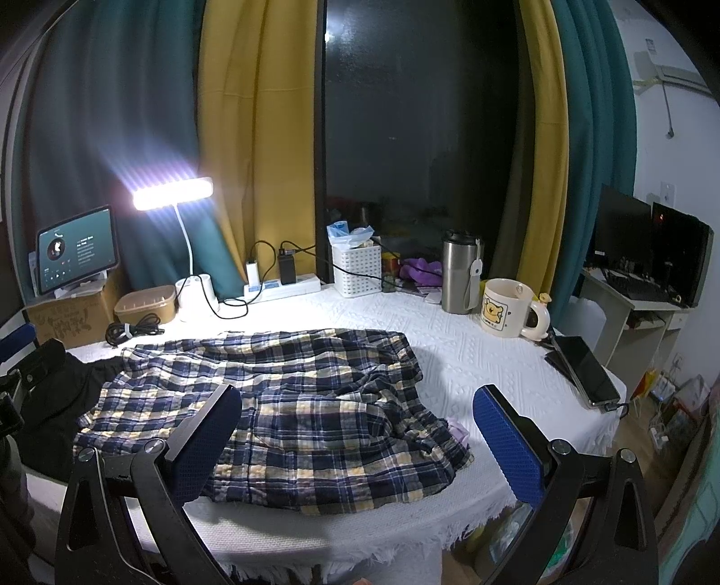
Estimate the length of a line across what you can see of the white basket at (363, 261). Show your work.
Physical size ≈ 11.2 cm
Edges: (356, 248), (358, 296)
Size in the image = √((358 − 356)² + (296 − 248)²) = 48 px
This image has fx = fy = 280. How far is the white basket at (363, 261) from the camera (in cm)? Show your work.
Depth = focal length × physical size / size in the image = 280 × 11.2 / 48 = 65.3 cm
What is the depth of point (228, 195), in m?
0.52
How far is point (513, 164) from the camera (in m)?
0.67
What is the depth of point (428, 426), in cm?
26.7
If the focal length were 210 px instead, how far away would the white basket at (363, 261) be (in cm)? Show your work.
Depth = focal length × physical size / size in the image = 210 × 11.2 / 48 = 49.0 cm
